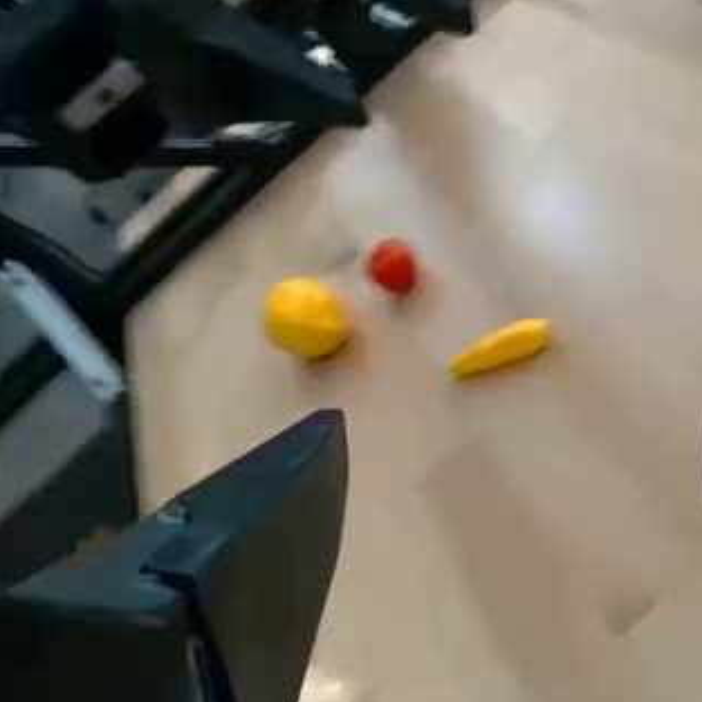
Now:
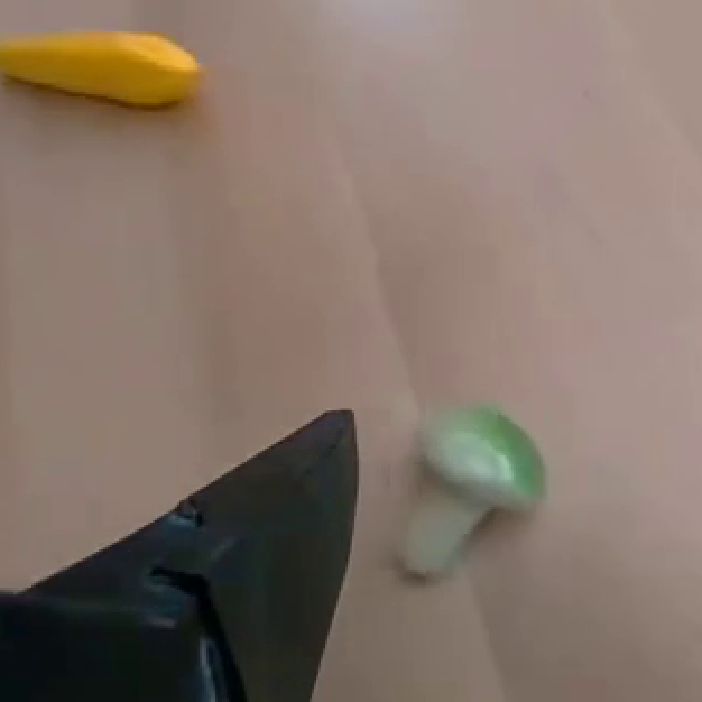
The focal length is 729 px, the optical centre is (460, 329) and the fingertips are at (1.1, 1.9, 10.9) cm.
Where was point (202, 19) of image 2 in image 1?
[530, 299]
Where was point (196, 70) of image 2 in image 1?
[546, 325]
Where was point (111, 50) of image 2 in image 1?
[506, 336]
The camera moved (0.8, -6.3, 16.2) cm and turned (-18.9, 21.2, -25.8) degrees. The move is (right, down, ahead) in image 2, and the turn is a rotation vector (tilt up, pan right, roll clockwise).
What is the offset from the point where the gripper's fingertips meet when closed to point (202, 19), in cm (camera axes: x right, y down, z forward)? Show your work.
Same point in image 1: (530, 299)
Lens distortion: small
Without the rotation = (530, 299) rotated by (18.9, -21.2, 25.8) degrees = (323, 20)
Parallax in x = 323 - 202 = 121 px
Pixels from centre = 323 - 460 = -137 px
Depth = (focal length * move right - pixels from centre * move ahead) / parallax = (729 * 0.8 - (-137) * 16.2) / 121 = (583.2 - (-2219.4)) / 121 = 2802.6 / 121 = 23.2 cm
Right of the camera = (x - centre x) * depth / focal length = (202 - 460) * 23.2 / 729 = -8.2 cm
Down from the camera = (y - centre y) * depth / focal length = (19 - 329) * 23.2 / 729 = -9.9 cm
From the fingertips = (right, down, depth) - fingertips = (-8.2, -9.9, 23.2) - (1.1, 1.9, 10.9) = (-9.3, -11.8, 12.3) cm
Between the fingers? no
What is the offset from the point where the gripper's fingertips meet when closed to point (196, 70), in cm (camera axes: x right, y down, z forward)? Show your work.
Same point in image 1: (546, 325)
Lens distortion: small
Without the rotation = (546, 325) rotated by (18.9, -21.2, 25.8) degrees = (327, 56)
Parallax in x = 327 - 196 = 131 px
Pixels from centre = 327 - 460 = -133 px
Depth = (focal length * move right - pixels from centre * move ahead) / parallax = (729 * 0.8 - (-133) * 16.2) / 131 = (583.2 - (-2154.6)) / 131 = 2737.8 / 131 = 20.9 cm
Right of the camera = (x - centre x) * depth / focal length = (196 - 460) * 20.9 / 729 = -7.6 cm
Down from the camera = (y - centre y) * depth / focal length = (70 - 329) * 20.9 / 729 = -7.4 cm
From the fingertips = (right, down, depth) - fingertips = (-7.6, -7.4, 20.9) - (1.1, 1.9, 10.9) = (-8.7, -9.3, 10.0) cm
Between the fingers? no
